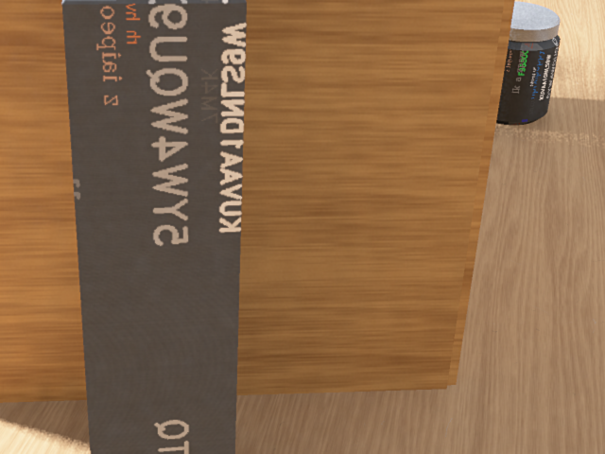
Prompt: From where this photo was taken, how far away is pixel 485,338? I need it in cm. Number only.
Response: 71.7

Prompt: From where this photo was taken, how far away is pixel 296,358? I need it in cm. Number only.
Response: 64.5

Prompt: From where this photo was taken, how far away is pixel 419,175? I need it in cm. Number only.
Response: 59.1

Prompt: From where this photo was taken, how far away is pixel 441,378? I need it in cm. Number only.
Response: 66.5

